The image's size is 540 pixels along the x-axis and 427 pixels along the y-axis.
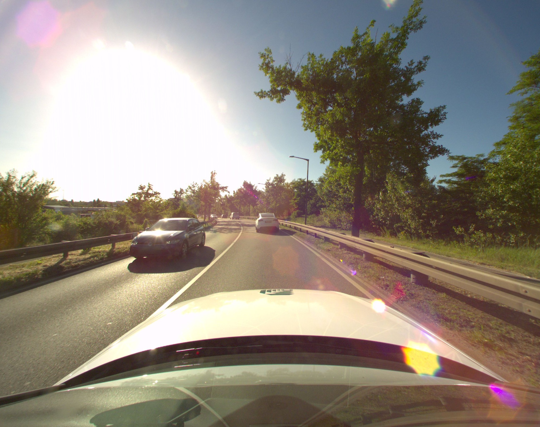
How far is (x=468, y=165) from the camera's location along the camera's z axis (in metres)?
13.6

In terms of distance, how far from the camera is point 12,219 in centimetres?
801

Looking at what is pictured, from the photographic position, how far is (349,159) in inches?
327

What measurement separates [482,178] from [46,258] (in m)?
17.7

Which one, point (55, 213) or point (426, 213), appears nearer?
point (55, 213)

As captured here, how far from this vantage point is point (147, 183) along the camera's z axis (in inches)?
1336

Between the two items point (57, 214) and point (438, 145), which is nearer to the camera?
point (438, 145)

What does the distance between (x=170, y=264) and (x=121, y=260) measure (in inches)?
85.6

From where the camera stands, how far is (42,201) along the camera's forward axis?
9292 millimetres

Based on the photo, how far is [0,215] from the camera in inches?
305

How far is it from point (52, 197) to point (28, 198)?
1630 millimetres

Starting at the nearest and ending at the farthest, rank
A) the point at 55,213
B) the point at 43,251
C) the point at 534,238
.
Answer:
the point at 43,251
the point at 534,238
the point at 55,213

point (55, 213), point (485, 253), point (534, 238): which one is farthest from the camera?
point (55, 213)

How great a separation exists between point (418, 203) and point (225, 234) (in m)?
14.0

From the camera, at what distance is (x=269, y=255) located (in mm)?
7336

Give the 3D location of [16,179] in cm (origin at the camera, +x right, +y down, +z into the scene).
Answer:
(-1043, -130, 819)

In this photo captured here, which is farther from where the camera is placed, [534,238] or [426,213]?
[426,213]

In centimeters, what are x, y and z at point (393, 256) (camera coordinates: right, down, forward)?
(253, 92, 428)

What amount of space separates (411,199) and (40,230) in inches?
746

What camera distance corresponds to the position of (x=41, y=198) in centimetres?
903

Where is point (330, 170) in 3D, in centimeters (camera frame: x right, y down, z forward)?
(545, -395, 1946)

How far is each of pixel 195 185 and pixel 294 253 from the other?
78.9ft

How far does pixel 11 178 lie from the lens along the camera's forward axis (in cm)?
787
